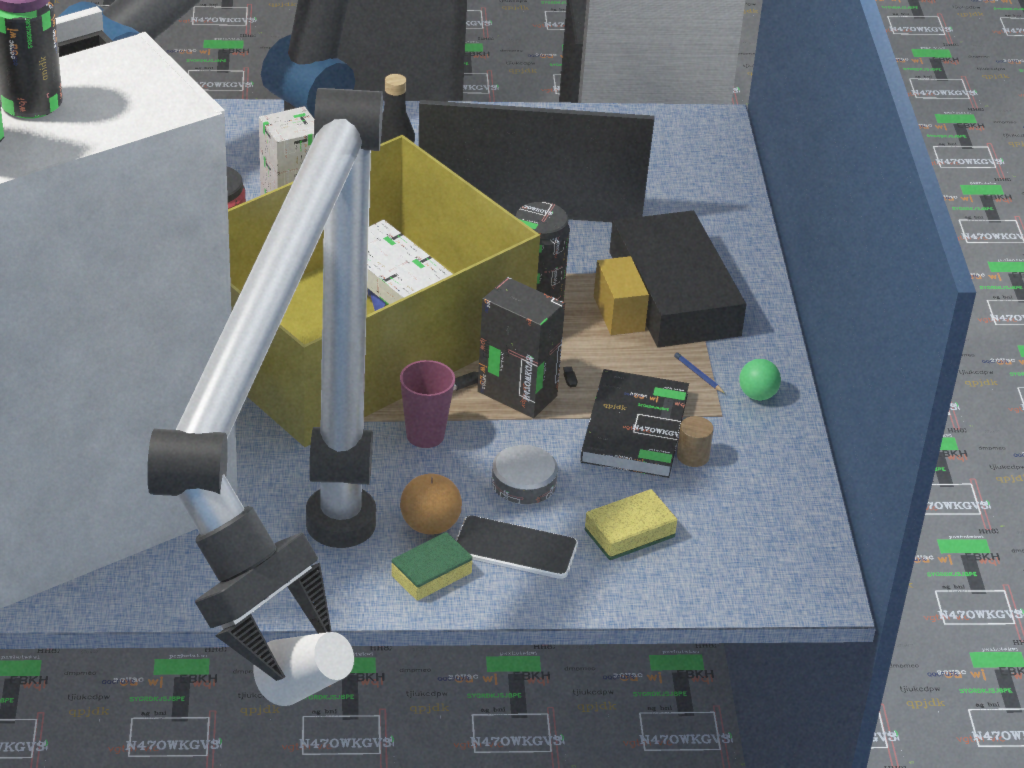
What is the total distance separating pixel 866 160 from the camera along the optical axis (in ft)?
9.53

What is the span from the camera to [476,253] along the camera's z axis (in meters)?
3.26

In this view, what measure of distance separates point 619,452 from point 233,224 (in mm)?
621

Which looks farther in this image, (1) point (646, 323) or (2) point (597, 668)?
(2) point (597, 668)

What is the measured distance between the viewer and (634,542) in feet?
9.50

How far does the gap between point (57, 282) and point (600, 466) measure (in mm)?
821

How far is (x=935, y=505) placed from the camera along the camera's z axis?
4249mm

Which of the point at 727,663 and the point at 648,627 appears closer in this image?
the point at 648,627

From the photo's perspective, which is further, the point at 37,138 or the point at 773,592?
the point at 773,592

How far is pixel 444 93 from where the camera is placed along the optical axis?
15.698ft

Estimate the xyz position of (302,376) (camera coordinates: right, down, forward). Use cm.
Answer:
(-26.9, -1.0, 294.8)

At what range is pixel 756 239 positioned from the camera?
135.14 inches

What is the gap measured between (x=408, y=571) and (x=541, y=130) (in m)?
0.79

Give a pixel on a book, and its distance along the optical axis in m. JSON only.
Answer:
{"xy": [635, 423], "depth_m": 3.063}

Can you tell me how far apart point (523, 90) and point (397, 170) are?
1.97 m

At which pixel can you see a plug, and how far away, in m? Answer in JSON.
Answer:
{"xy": [466, 380], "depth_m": 3.124}

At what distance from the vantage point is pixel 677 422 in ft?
10.07

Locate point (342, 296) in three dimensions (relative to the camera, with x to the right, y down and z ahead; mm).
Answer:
(-199, -103, 2701)

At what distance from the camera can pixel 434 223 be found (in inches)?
130.34
